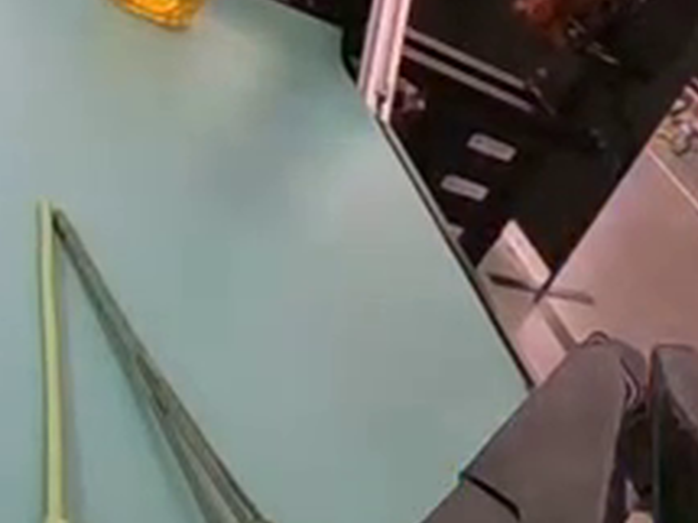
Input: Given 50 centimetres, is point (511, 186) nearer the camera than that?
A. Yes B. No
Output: B.
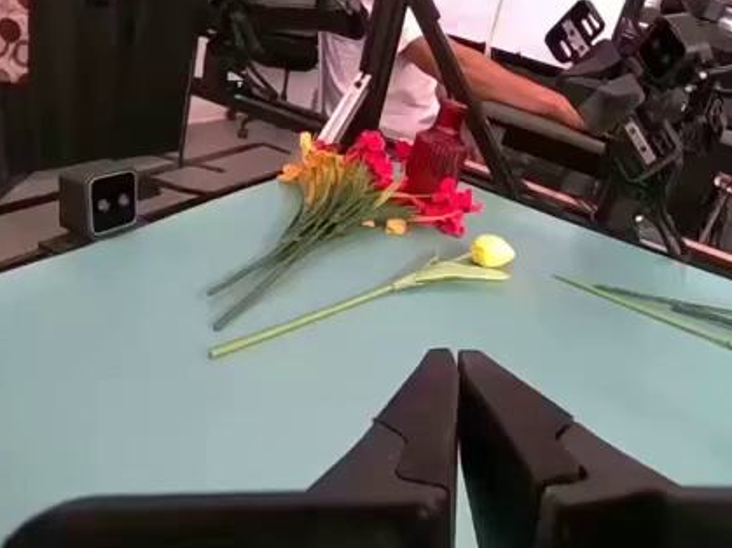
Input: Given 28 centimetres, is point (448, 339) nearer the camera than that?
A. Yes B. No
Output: B.
